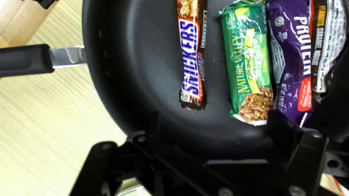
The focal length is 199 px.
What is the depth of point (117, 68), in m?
0.218
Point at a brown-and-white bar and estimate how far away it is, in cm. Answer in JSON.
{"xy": [330, 49], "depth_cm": 19.0}
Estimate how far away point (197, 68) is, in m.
0.204
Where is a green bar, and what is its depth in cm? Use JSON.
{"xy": [246, 62], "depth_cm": 20.4}
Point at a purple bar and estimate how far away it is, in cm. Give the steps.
Pixel: (292, 54)
Edges: (272, 63), (310, 63)
Apparent span = 310 - 272 = 38 px
True span ≈ 3.7 cm
Depth = focal length * true span / apparent span = 199 * 3.7 / 38 = 19.4 cm
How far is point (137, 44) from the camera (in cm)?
23.0
